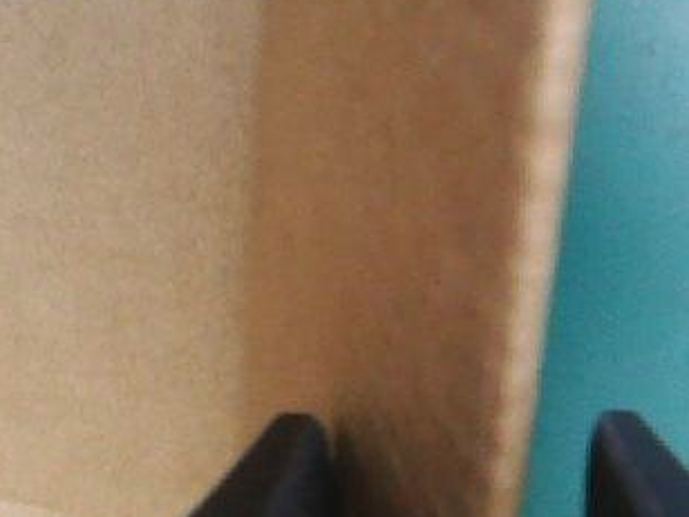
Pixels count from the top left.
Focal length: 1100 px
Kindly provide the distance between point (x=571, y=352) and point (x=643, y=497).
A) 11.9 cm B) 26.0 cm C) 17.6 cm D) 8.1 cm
A)
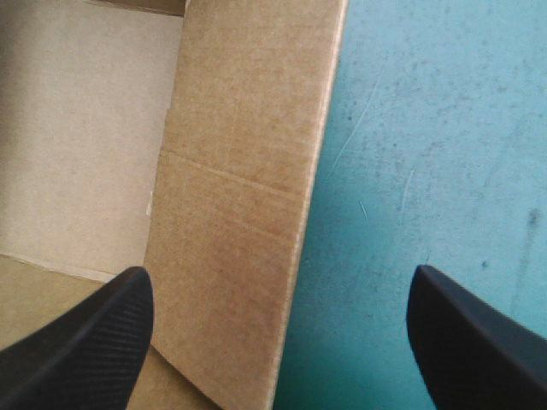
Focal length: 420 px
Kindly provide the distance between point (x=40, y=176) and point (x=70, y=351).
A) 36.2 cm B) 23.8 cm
B)
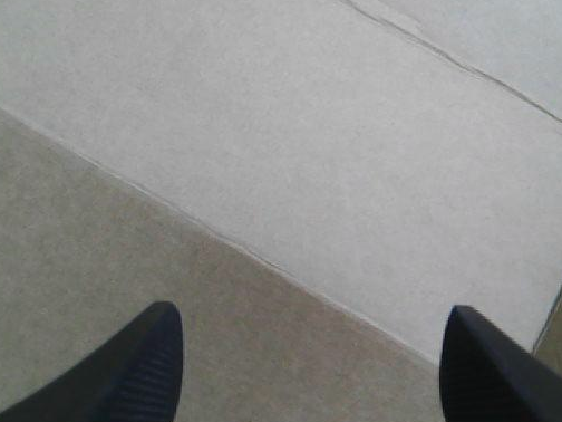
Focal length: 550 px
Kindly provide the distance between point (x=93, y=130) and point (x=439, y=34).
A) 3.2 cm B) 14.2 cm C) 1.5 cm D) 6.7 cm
B)
